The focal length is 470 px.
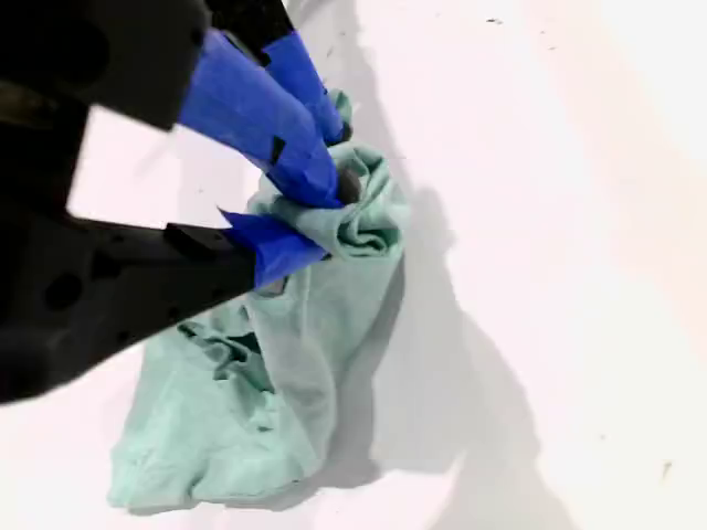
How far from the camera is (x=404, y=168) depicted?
0.637ft

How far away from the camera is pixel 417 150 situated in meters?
0.192

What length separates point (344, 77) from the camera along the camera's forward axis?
22.3cm

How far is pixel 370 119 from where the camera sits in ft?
0.686

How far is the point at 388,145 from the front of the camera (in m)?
0.201
